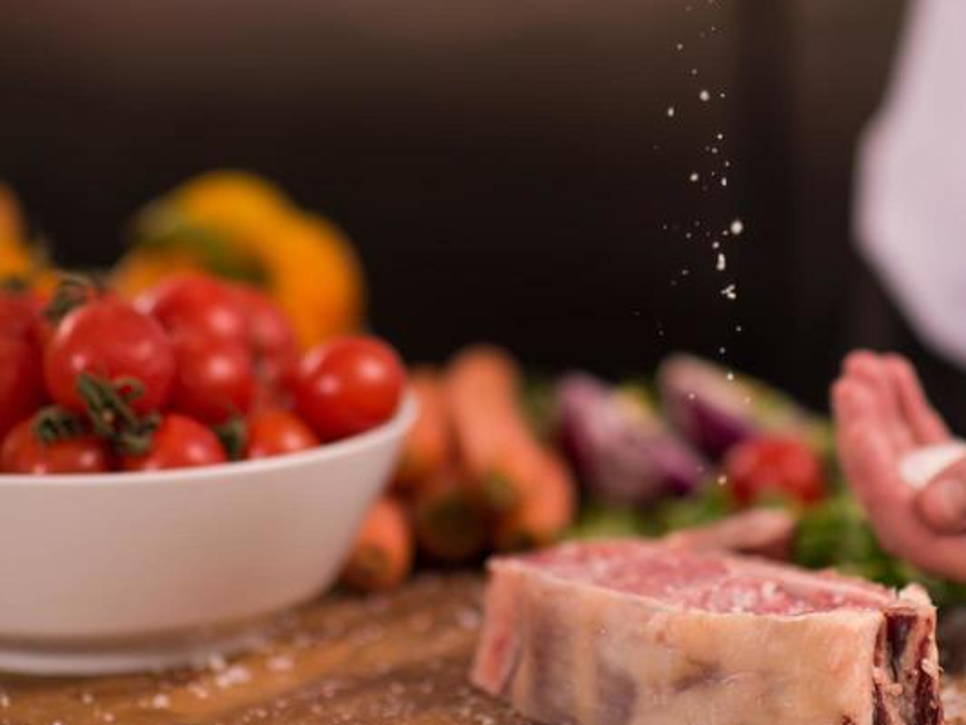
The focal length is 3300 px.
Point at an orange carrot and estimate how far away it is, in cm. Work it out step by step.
Pixel: (494, 429)
Endpoints: (471, 347), (518, 507)
Span in pixels = √((518 − 471)² + (507 − 347)²) = 167 px
Real span ≈ 6.6 cm
Depth = focal length × real span ÷ span in pixels = 3300 × 6.6 ÷ 167 = 130.4 cm
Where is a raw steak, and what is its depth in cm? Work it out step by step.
Pixel: (716, 656)
Endpoints: (483, 620), (937, 693)
Span in pixels = √((937 − 483)² + (693 − 620)²) = 460 px
Real span ≈ 14.5 cm
Depth = focal length × real span ÷ span in pixels = 3300 × 14.5 ÷ 460 = 104.0 cm
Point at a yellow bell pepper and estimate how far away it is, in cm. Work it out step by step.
Pixel: (251, 249)
Endpoints: (140, 213), (365, 289)
Span in pixels = √((365 − 140)² + (289 − 213)²) = 237 px
Real span ≈ 10.5 cm
Depth = focal length × real span ÷ span in pixels = 3300 × 10.5 ÷ 237 = 146.2 cm
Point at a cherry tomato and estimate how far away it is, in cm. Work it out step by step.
Pixel: (109, 353)
Endpoints: (48, 347), (175, 360)
Span in pixels = √((175 − 48)² + (360 − 347)²) = 128 px
Real span ≈ 4.3 cm
Depth = focal length × real span ÷ span in pixels = 3300 × 4.3 ÷ 128 = 110.9 cm
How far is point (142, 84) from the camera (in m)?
1.900
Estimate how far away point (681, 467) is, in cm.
132.5
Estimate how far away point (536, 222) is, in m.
1.958
